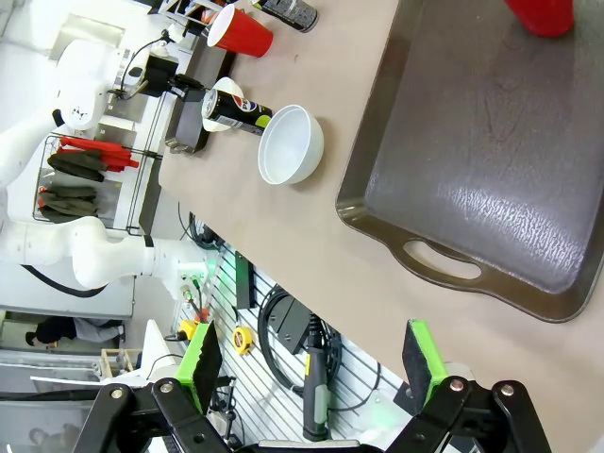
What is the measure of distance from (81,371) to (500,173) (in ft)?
13.56

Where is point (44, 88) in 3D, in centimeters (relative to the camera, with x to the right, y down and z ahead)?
(-286.6, -162.4, 277.2)

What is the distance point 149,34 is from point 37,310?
3722 mm

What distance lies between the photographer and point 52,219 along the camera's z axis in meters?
3.34

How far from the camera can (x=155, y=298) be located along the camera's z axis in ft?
11.32

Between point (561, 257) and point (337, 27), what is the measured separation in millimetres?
457

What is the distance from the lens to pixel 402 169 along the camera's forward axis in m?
0.36

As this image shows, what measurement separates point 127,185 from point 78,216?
2.413 feet

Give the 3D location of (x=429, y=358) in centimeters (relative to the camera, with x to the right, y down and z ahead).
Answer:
(4.2, 4.1, 10.2)

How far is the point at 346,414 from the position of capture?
55.5 centimetres

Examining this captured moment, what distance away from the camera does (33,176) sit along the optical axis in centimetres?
305.6

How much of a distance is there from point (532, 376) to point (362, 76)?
0.41m

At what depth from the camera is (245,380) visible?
2.611 ft

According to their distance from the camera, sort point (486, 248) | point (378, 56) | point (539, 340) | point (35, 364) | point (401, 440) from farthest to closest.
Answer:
1. point (35, 364)
2. point (378, 56)
3. point (486, 248)
4. point (539, 340)
5. point (401, 440)

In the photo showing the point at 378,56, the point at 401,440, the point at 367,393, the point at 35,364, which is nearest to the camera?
the point at 401,440

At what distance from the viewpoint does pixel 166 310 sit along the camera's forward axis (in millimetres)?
3156

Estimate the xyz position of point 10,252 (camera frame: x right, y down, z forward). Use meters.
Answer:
(-0.737, 0.046, 0.636)

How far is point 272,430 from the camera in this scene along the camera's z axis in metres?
0.70

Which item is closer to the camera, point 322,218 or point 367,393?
point 322,218

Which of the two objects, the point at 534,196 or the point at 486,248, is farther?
the point at 486,248

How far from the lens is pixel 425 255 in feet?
1.08

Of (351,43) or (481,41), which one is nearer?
(481,41)

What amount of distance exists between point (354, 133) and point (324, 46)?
18.7 centimetres
